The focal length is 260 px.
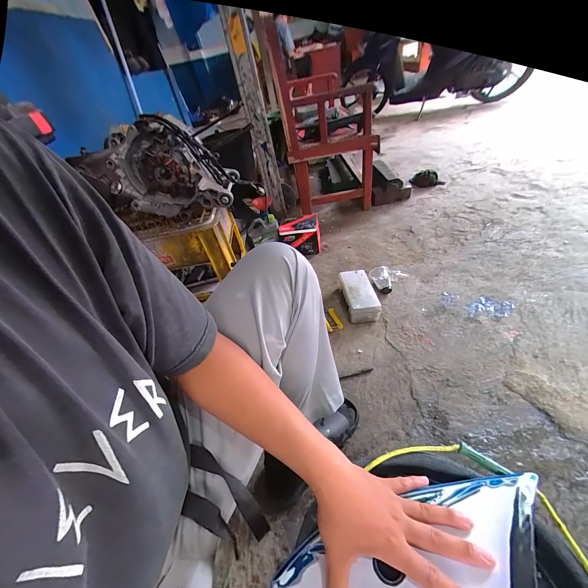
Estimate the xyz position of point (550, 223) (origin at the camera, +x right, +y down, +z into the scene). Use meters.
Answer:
(1.196, -0.329, 1.234)

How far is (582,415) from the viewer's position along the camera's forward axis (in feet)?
2.057

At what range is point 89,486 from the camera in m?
0.200

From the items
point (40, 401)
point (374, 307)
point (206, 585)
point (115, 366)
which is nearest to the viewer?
point (40, 401)

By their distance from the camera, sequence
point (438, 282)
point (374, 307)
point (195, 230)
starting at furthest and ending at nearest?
point (438, 282) > point (374, 307) > point (195, 230)

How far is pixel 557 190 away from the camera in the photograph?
147.0 cm

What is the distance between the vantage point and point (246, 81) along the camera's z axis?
0.969m

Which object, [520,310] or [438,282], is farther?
[438,282]

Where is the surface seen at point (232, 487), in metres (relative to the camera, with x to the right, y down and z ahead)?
(-0.086, 0.272, 0.372)

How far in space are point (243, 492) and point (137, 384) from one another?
0.258 meters

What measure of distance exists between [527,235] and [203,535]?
4.934ft

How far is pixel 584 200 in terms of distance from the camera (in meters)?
1.354

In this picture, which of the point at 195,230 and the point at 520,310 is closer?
the point at 195,230

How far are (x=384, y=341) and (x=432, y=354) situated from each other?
0.138m

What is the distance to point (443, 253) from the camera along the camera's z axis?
3.687 feet

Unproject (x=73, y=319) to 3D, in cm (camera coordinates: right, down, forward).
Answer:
(-15.6, 1.8, 18.7)

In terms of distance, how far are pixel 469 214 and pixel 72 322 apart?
5.333 ft

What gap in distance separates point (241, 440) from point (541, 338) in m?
0.914

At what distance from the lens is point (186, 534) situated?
34.2 centimetres

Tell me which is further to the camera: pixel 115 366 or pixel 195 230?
pixel 195 230

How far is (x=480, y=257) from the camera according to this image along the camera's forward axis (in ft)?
3.551

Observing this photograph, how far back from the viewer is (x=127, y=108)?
159.6 centimetres

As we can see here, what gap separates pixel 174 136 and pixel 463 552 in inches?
36.06
